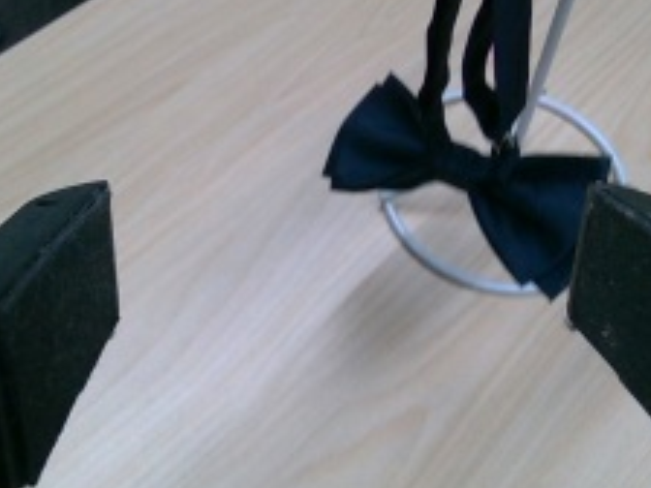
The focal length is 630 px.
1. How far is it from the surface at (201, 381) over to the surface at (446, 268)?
13.8 cm
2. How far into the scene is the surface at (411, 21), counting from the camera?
42.6 cm
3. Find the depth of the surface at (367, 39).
41.9 cm
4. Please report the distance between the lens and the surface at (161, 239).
35.1 cm
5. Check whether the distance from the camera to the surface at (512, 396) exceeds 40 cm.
no
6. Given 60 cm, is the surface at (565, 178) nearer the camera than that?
yes
